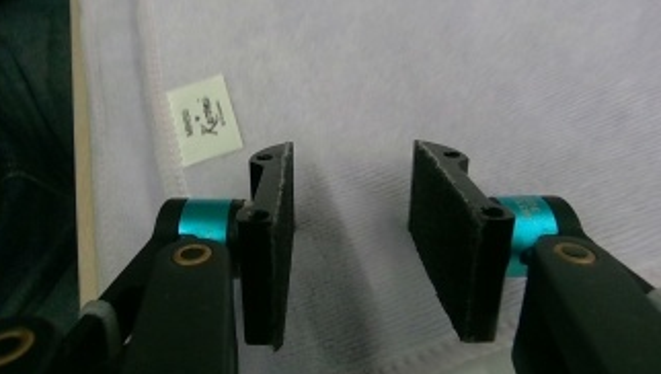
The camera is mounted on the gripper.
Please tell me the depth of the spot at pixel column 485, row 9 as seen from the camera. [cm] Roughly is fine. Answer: About 18 cm.
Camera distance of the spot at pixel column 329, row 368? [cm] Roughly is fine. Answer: About 13 cm.
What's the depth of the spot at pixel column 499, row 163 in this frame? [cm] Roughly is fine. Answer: About 16 cm.
